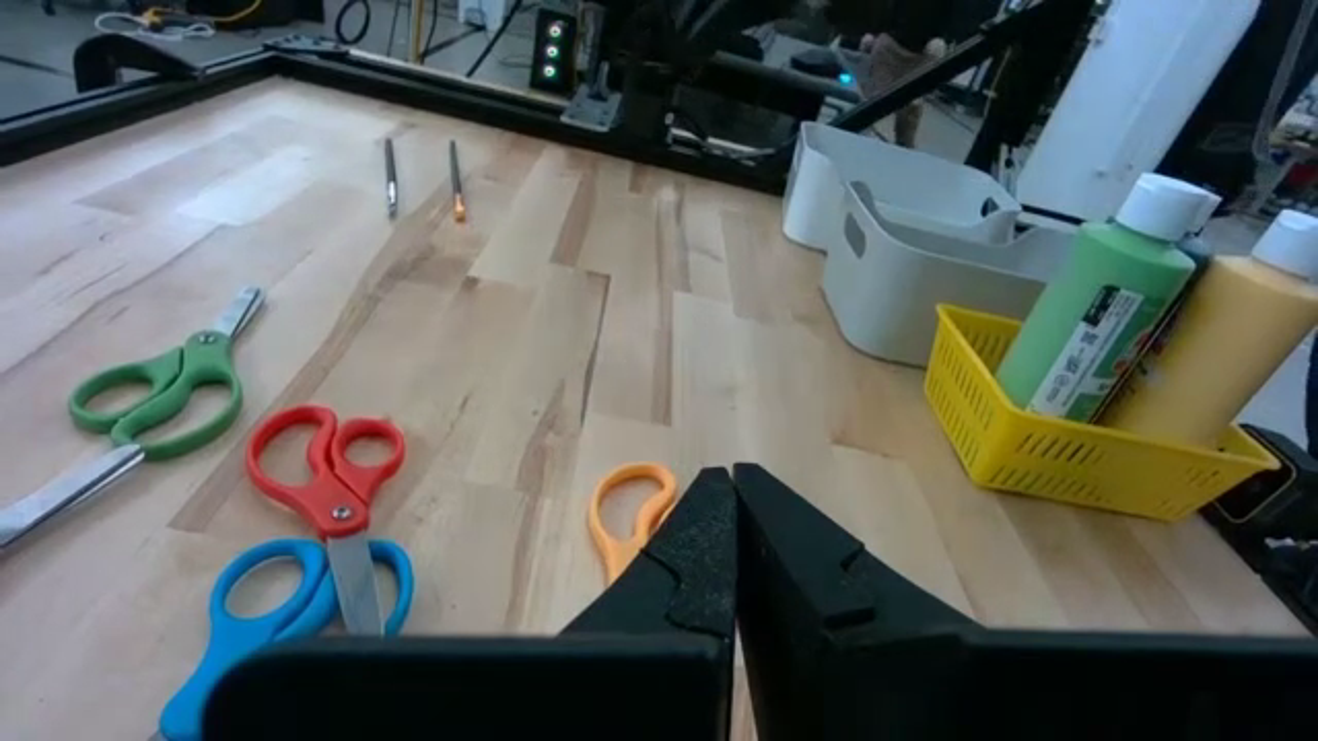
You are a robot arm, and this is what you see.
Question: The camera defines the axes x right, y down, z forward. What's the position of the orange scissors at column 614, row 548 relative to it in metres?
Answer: [-0.019, 0.065, 0.252]

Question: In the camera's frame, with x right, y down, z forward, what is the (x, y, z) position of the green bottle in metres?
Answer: [0.197, -0.037, 0.293]

